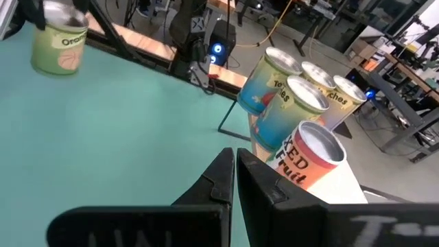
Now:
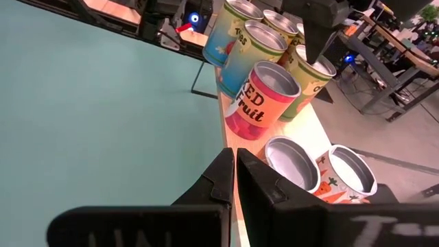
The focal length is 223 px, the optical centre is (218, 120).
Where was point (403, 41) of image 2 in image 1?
[427, 81]
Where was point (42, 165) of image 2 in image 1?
[73, 205]
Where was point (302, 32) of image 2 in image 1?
[339, 85]
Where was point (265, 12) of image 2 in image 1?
[303, 64]
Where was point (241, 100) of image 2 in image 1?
[282, 160]
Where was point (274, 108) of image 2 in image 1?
[317, 173]
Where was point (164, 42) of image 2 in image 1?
[194, 79]
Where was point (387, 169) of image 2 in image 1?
hidden
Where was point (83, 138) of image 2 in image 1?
[113, 178]
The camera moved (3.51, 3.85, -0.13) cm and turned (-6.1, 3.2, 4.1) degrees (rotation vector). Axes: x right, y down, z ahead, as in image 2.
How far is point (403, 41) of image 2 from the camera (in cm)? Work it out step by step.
Same point in image 1: (427, 81)
Lens distortion: small
Without the rotation = (427, 81) rotated by (6.1, -3.2, -4.1) degrees = (406, 44)
Disparity in x = 406 − 403 = 3 px, too small to triangulate
Estimated depth ≈ 266.8 cm
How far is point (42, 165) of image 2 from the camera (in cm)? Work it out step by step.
Same point in image 1: (73, 205)
Lens distortion: small
Without the rotation = (73, 205) rotated by (6.1, -3.2, -4.1) degrees = (66, 192)
Disparity in y = 192 − 165 = 27 px
Pixels from centre = 192 − 120 = 72 px
Depth = (focal length × move down − pixels from centre × move ahead) ÷ disparity = (223 × 3.85 − 72 × (-0.13)) ÷ 27 = (858.55 − (-9.36)) ÷ 27 = 867.91 ÷ 27 = 32.1 cm
